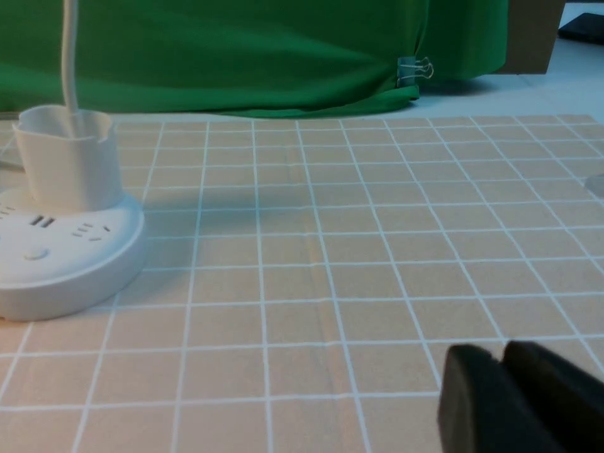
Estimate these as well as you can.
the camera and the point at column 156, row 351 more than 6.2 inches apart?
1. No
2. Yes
2
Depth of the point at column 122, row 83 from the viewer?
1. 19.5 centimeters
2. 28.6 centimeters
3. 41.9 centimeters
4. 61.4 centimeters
4
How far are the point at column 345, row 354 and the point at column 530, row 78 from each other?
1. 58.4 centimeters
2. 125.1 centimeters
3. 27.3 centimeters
1
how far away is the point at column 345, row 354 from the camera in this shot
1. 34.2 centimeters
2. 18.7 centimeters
1
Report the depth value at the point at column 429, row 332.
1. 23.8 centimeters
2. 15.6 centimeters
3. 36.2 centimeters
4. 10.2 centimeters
3
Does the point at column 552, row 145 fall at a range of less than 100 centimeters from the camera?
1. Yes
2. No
1
